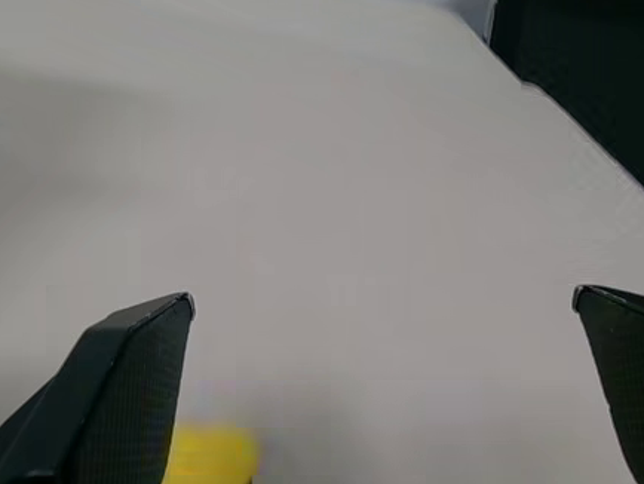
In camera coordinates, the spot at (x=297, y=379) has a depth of 18.3 cm.
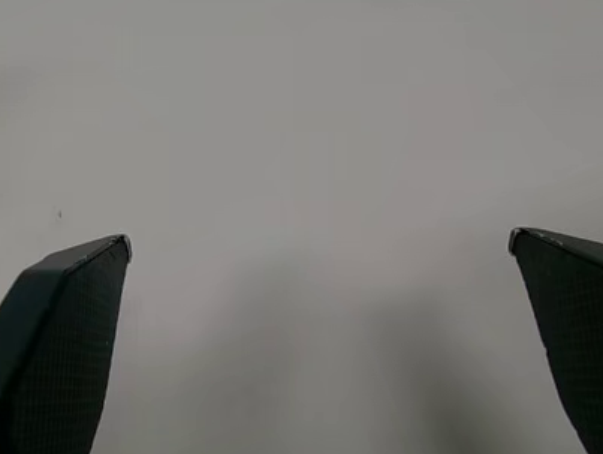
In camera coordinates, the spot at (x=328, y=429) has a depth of 11.8 cm.
